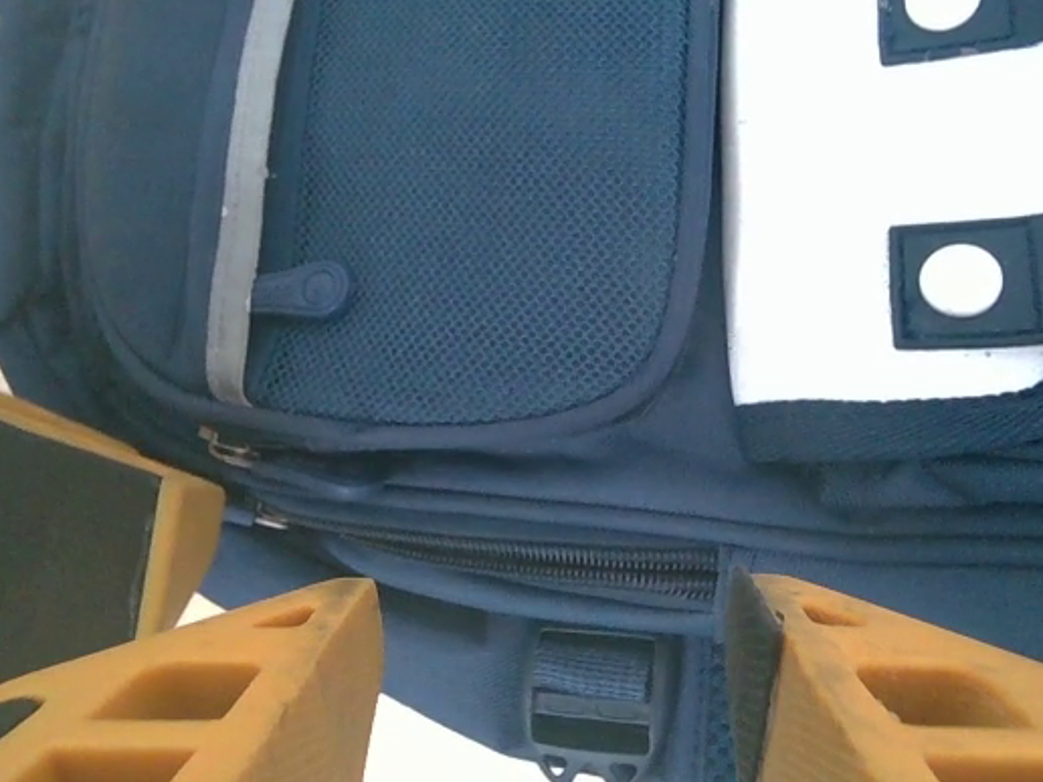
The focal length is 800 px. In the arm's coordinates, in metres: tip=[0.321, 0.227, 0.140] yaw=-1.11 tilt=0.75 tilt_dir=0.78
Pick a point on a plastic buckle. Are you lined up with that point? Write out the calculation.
Plastic buckle: pixel (579, 726)
Where the gripper would land if lowered straight down: (663, 572)
Error right in the image ≈ -0.020 m
Error up in the image ≈ -0.034 m
Image right, in the arm's axes = (cos(yaw), sin(yaw)) = (cos(-1.11), sin(-1.11)) = (0.445, -0.896)
Image up, in the arm's axes = (-sin(yaw), cos(yaw)) = (0.896, 0.445)
Move = error right · image right + error up · image up = -0.020 · (0.445, -0.896) + (-0.034) · (0.896, 0.445) = (-0.039, 0.003) m
Target = tip + move = (0.321, 0.227) + (-0.039, 0.003) = (0.282, 0.230) m
Length of the move = √((-0.039)² + 0.003²) = 0.039 m
Lined up (within 0.02 m)? 0.039 ≥ 0.02, so no
